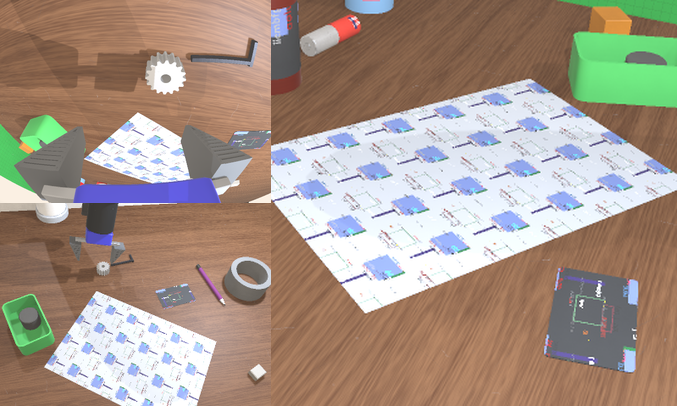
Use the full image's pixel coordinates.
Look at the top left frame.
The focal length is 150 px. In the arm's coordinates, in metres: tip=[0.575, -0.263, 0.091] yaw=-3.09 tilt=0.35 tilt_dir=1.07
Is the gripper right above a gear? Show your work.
Gear: pixel (165, 69)
Spot straight below the gripper: (141, 83)
Error right in the picture ≈ 0.017 m
Error up in the picture ≈ 0.029 m
Picture right, in the arm's axes = (cos(yaw), sin(yaw)) = (cos(-3.09), sin(-3.09)) = (-0.999, -0.052)
Picture up, in the arm's axes = (-sin(yaw), cos(yaw)) = (0.052, -0.999)
Move = error right · picture right + error up · picture up = 0.017 · (-0.999, -0.052) + 0.029 · (0.052, -0.999) = (-0.015, -0.030) m
Target = tip + move = (0.575, -0.263) + (-0.015, -0.030) = (0.560, -0.293) m
Distance to move = √((-0.015)² + (-0.030)²) = 0.034 m
Lined up (within 0.02 m)? 0.034 ≥ 0.02, so no
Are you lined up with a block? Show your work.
Block: pixel (235, 183)
Spot straight below the gripper: (141, 83)
Error right in the picture ≈ 0.312 m
Error up in the picture ≈ -0.262 m
Picture right, in the arm's axes = (cos(yaw), sin(yaw)) = (cos(-3.09), sin(-3.09)) = (-0.999, -0.052)
Picture up, in the arm's axes = (-sin(yaw), cos(yaw)) = (0.052, -0.999)
Move = error right · picture right + error up · picture up = 0.312 · (-0.999, -0.052) + (-0.262) · (0.052, -0.999) = (-0.325, 0.246) m
Target = tip + move = (0.575, -0.263) + (-0.325, 0.246) = (0.250, -0.017) m
Distance to move = √((-0.325)² + 0.246²) = 0.408 m
Lined up (within 0.02 m)? 0.408 ≥ 0.02, so no
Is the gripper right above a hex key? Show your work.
Hex key: pixel (228, 58)
Spot straight below the gripper: (141, 83)
Error right in the picture ≈ 0.070 m
Error up in the picture ≈ 0.045 m
Picture right, in the arm's axes = (cos(yaw), sin(yaw)) = (cos(-3.09), sin(-3.09)) = (-0.999, -0.052)
Picture up, in the arm's axes = (-sin(yaw), cos(yaw)) = (0.052, -0.999)
Move = error right · picture right + error up · picture up = 0.070 · (-0.999, -0.052) + 0.045 · (0.052, -0.999) = (-0.068, -0.049) m
Target = tip + move = (0.575, -0.263) + (-0.068, -0.049) = (0.507, -0.312) m
Distance to move = √((-0.068)² + (-0.049)²) = 0.084 m
Lined up (within 0.02 m)? 0.084 ≥ 0.02, so no
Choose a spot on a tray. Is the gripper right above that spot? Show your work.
Tray: pixel (41, 131)
Spot straight below the gripper: (141, 83)
Error right in the picture ≈ -0.133 m
Error up in the picture ≈ -0.073 m
Picture right, in the arm's axes = (cos(yaw), sin(yaw)) = (cos(-3.09), sin(-3.09)) = (-0.999, -0.052)
Picture up, in the arm's axes = (-sin(yaw), cos(yaw)) = (0.052, -0.999)
Move = error right · picture right + error up · picture up = -0.133 · (-0.999, -0.052) + (-0.073) · (0.052, -0.999) = (0.129, 0.080) m
Target = tip + move = (0.575, -0.263) + (0.129, 0.080) = (0.704, -0.183) m
Distance to move = √(0.129² + 0.080²) = 0.152 m
Lined up (within 0.02 m)? 0.152 ≥ 0.02, so no
